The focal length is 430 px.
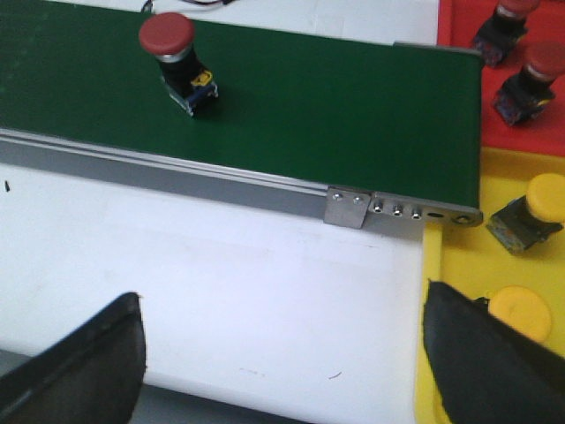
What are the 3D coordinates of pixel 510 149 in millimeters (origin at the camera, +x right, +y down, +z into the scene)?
(199, -45, 378)

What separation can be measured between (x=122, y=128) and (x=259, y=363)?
217 mm

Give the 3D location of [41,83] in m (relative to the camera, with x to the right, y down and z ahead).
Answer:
(-0.207, -0.102, 0.379)

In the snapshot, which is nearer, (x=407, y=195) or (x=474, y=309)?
(x=474, y=309)

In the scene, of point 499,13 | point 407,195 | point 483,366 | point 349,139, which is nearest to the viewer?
point 483,366

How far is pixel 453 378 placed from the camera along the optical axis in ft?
0.322

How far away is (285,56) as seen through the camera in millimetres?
382

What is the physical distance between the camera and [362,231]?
38.4 centimetres

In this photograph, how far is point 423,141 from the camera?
1.116ft

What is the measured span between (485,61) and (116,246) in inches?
16.01

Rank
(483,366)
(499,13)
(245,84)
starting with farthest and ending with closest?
1. (499,13)
2. (245,84)
3. (483,366)

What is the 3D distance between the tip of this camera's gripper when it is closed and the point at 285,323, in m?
0.244

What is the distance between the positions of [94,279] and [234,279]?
12.1 centimetres

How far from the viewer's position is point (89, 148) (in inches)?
13.95

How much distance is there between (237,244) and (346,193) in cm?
11.3

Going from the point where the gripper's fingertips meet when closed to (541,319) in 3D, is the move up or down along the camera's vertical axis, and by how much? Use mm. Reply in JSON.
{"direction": "down", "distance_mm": 41}

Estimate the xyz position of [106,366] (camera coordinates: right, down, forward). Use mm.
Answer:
(-36, 34, 90)

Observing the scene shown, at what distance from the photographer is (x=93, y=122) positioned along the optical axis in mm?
359

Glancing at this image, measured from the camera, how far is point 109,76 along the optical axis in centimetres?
38.0

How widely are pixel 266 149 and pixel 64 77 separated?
19.3 centimetres

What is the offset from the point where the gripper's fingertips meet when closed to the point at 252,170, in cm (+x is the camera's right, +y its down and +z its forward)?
(-2.4, -5.7, 21.9)

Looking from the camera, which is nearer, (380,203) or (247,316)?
(380,203)

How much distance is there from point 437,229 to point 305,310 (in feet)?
0.411

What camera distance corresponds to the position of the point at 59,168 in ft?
1.396

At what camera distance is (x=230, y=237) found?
1.272 ft

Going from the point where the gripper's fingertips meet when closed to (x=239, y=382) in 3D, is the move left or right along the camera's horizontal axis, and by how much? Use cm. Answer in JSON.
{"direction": "left", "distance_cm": 3.4}

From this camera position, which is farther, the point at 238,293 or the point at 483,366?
the point at 238,293
